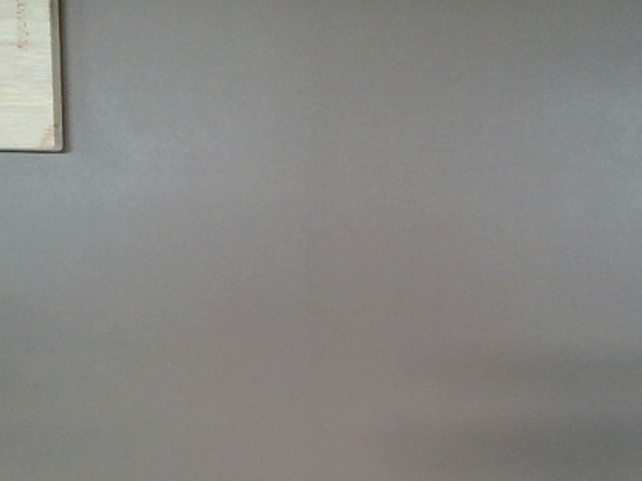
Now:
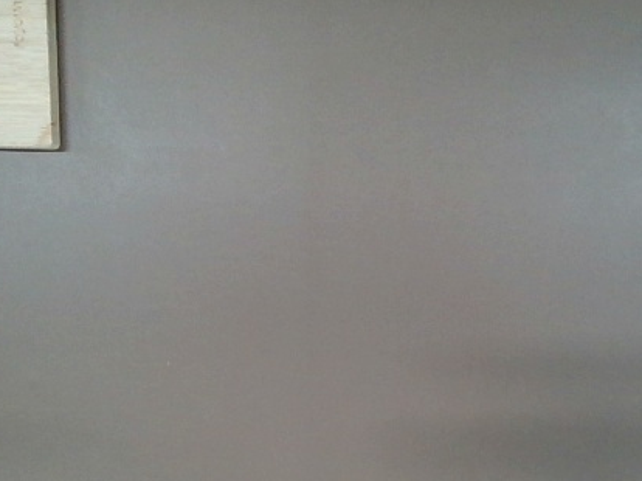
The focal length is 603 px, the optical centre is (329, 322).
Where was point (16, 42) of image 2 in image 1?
[19, 44]
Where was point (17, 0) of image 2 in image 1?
[21, 3]
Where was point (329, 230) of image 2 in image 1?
[330, 231]
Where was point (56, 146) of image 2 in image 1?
[59, 148]
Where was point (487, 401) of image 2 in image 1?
[488, 402]
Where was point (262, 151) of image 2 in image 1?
[264, 153]
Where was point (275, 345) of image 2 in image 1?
[276, 346]
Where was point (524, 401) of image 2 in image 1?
[525, 402]
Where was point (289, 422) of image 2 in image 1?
[290, 423]
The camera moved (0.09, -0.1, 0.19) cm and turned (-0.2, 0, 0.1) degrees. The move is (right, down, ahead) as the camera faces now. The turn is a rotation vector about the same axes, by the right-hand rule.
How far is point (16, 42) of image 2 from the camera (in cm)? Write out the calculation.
In image 1: (19, 44)
Lens distortion: small
Without the rotation = (19, 44) rotated by (0.2, 0, -0.1) degrees = (18, 42)
Shift in x = 18 − 16 = 2 px, too small to triangulate
Depth by eye ≈ 53.3 cm
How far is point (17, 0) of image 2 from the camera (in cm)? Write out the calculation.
In image 1: (21, 3)
Lens distortion: small
Without the rotation = (21, 3) rotated by (0.2, 0, -0.1) degrees = (20, 1)
Shift in x = 20 − 17 = 3 px, too small to triangulate
Depth by eye ≈ 52.7 cm
